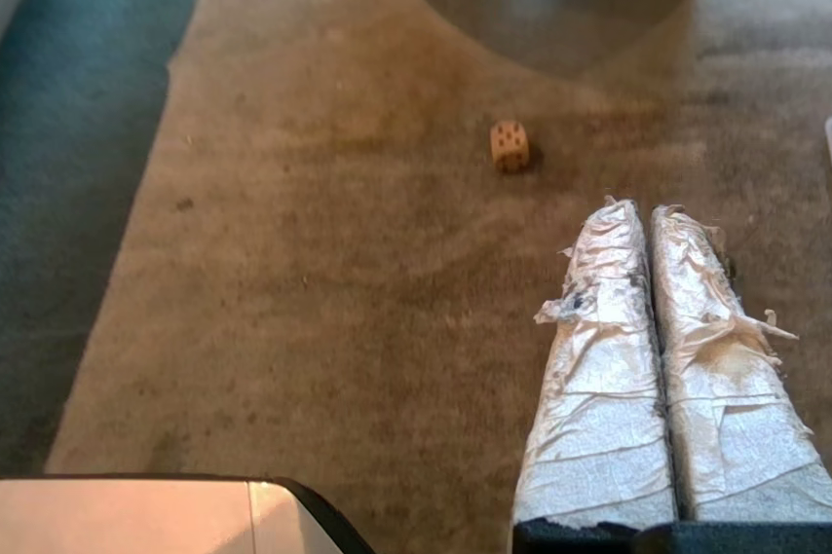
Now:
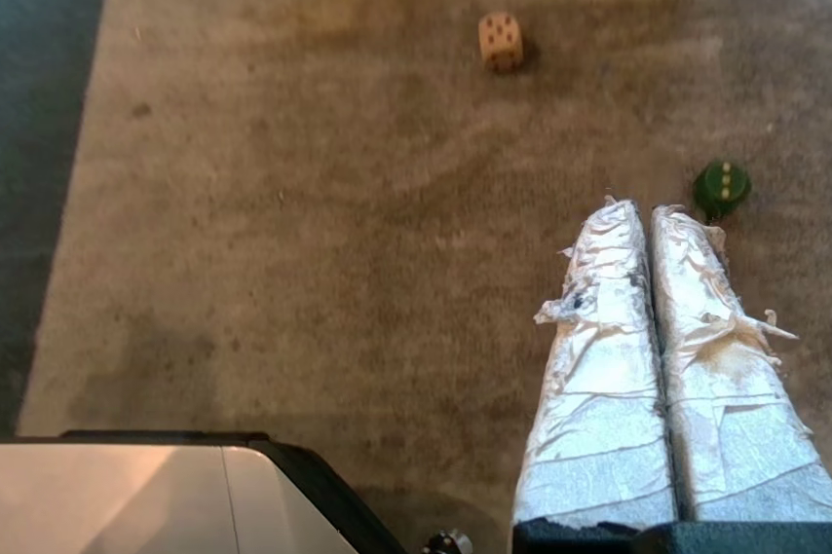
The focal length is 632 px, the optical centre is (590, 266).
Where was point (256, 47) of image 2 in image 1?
[292, 151]
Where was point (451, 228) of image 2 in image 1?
[460, 308]
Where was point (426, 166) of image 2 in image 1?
[439, 253]
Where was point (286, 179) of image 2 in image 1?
[311, 265]
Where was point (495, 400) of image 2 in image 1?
[498, 470]
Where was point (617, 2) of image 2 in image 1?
[612, 113]
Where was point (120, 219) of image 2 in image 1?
[155, 301]
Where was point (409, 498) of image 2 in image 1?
out of view
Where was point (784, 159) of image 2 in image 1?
[765, 246]
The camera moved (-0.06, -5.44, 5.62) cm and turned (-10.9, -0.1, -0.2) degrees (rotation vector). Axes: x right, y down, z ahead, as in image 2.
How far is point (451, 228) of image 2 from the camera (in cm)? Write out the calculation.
In image 1: (460, 308)
Lens distortion: small
Without the rotation = (460, 308) rotated by (10.9, 0.1, 0.2) degrees = (460, 187)
Shift in y = 187 - 228 = -41 px
Pixels from centre = 187 - 266 = -79 px
Depth = (focal length * move down - pixels from centre * move ahead) / shift = (632 * (-5.44) - (-79) * 5.62) / (-41) = (-3438.08 - (-443.98)) / (-41) = -2994.1 / (-41) = 73.0 cm
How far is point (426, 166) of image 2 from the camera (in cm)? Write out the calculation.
In image 1: (439, 253)
Lens distortion: small
Without the rotation = (439, 253) rotated by (10.9, 0.1, 0.2) degrees = (437, 130)
Shift in y = 130 - 166 = -36 px
Pixels from centre = 130 - 266 = -136 px
Depth = (focal length * move down - pixels from centre * move ahead) / shift = (632 * (-5.44) - (-136) * 5.62) / (-36) = (-3438.08 - (-764.32)) / (-36) = -2673.76 / (-36) = 74.3 cm
